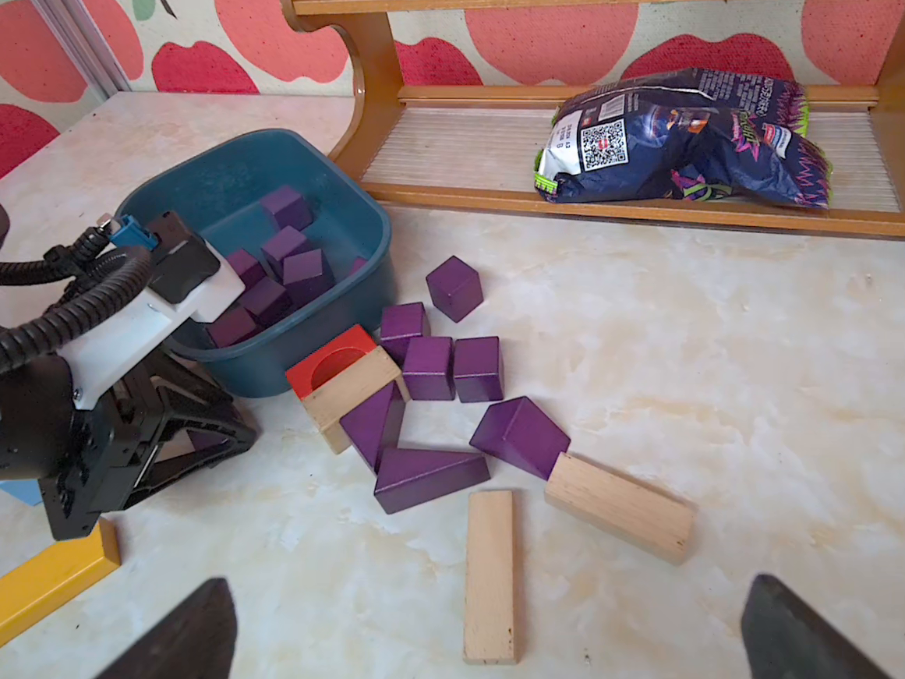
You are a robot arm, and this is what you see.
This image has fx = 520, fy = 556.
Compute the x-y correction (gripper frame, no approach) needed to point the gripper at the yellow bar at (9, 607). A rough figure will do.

0.26 m left, 0.17 m down.

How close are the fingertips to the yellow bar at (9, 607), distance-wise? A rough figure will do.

0.34 m.

